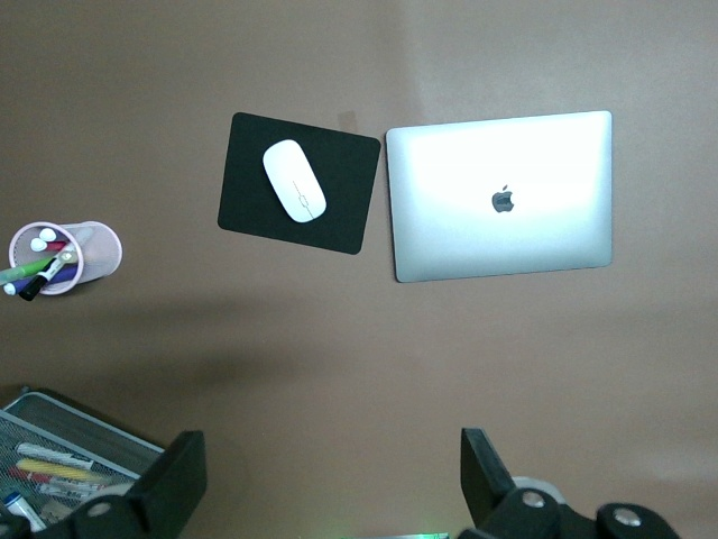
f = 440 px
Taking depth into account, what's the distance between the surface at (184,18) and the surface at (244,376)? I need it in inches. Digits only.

19.8

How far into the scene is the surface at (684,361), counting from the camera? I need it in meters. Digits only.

0.630

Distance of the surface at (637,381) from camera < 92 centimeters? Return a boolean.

true

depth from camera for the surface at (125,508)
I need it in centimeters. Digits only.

10.6

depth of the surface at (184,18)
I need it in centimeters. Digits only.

57.4

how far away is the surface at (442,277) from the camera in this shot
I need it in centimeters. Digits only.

61.4

